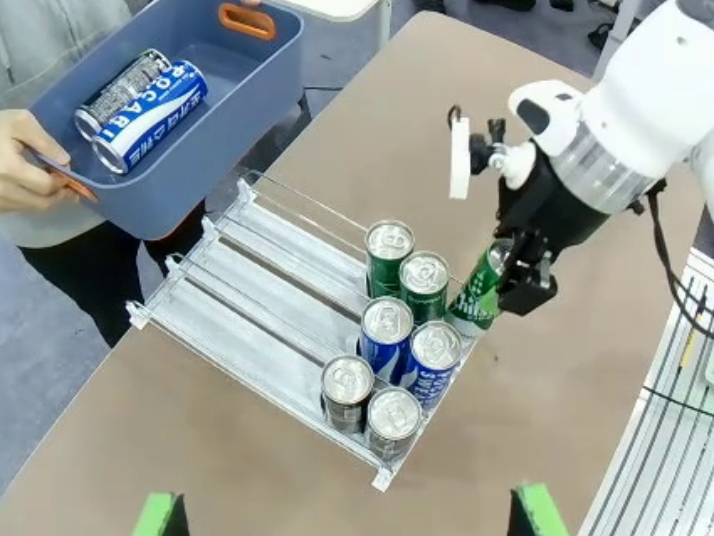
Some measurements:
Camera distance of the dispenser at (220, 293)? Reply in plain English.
The camera is 29.6 inches from the dispenser at (220, 293).
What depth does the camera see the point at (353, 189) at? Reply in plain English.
I'd say 33.3 inches.
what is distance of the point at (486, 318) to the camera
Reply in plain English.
I'd say 23.9 inches.
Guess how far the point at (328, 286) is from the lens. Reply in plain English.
Its depth is about 29.9 inches.
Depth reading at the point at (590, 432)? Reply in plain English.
Maybe 26.6 inches.
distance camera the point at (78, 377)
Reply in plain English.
63.8 inches.
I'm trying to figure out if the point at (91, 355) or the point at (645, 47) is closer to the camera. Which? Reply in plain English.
It looks like the point at (645, 47) is nearer.
